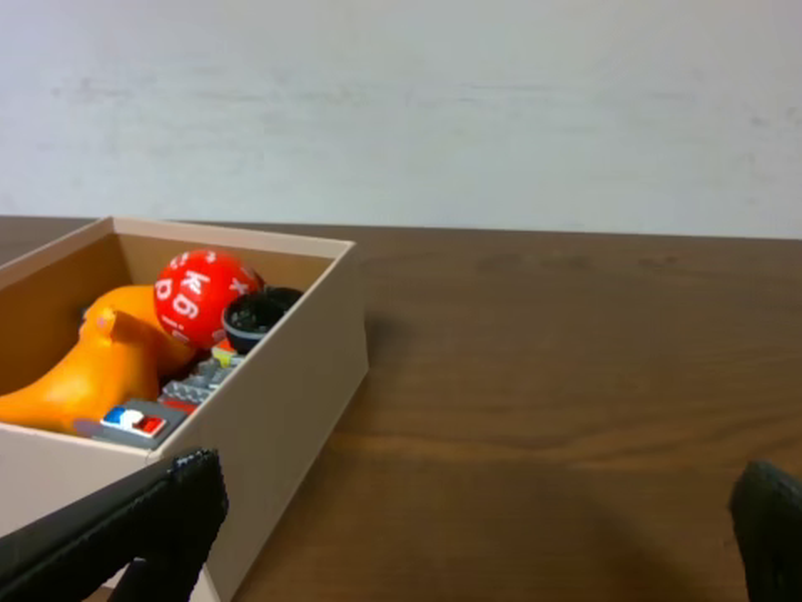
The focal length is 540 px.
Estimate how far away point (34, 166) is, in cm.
60.8
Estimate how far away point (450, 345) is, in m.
0.426
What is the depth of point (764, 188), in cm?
59.1
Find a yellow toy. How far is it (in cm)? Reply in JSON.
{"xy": [127, 352], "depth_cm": 29.6}
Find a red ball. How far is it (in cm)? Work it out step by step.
Position in the image: (204, 278)
Edges: (172, 333), (228, 256)
Span in pixels = √((228 − 172)² + (333 − 256)²) = 95 px
Real span ≈ 5.6 cm
Distance from the camera = focal length × real span ÷ span in pixels = 540 × 5.6 ÷ 95 = 31.8 cm
